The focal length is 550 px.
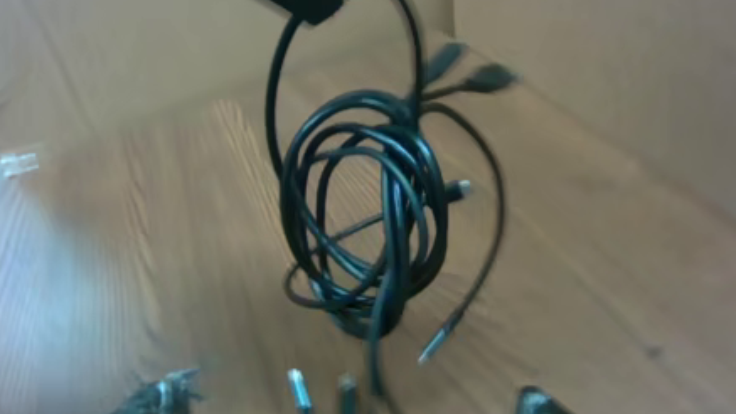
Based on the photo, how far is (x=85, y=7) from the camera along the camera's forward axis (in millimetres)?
758

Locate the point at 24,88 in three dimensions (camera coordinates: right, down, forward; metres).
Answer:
(-0.500, -0.173, 0.783)

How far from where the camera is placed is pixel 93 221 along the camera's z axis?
0.680 meters

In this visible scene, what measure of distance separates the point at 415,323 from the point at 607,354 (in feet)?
0.514

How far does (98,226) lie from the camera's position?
0.671 meters

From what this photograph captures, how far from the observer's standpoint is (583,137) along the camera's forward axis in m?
0.664

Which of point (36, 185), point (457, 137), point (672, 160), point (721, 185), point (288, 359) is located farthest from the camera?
point (36, 185)

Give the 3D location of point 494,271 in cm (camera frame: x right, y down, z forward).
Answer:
(11.9, 6.1, 51.8)

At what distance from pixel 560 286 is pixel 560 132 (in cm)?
25.7

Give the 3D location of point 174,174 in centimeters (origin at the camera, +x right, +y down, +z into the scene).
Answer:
(-26.2, -4.4, 73.6)

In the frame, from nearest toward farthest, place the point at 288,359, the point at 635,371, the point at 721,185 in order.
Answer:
1. the point at 635,371
2. the point at 288,359
3. the point at 721,185

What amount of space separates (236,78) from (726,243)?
2.362ft

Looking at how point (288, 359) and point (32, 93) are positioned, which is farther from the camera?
point (32, 93)

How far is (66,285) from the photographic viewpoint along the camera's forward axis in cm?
59.2

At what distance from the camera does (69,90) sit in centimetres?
80.8

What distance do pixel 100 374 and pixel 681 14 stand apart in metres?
0.628

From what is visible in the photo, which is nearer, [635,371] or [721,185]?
[635,371]

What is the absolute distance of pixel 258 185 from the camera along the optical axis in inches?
26.97

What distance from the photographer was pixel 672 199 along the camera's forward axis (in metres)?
0.558

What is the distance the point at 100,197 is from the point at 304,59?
402 mm

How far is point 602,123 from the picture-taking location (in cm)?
66.0

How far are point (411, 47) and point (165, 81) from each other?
0.402 m

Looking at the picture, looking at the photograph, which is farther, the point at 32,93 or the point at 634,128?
the point at 32,93
